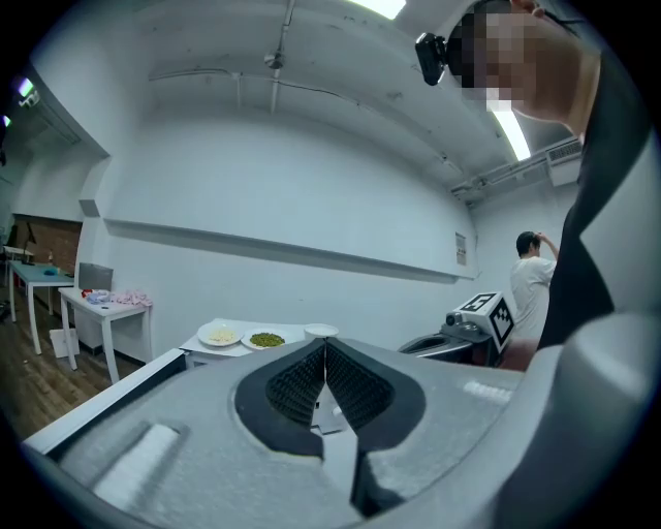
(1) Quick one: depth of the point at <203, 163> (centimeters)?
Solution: About 111.3 cm.
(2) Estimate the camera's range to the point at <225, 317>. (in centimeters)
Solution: About 124.2 cm.
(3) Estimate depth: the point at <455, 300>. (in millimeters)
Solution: About 2301 mm.
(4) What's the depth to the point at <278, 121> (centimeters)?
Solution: About 137.3 cm.
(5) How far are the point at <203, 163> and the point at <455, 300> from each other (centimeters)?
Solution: About 401.0 cm.
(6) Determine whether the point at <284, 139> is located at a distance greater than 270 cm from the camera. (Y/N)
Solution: N.
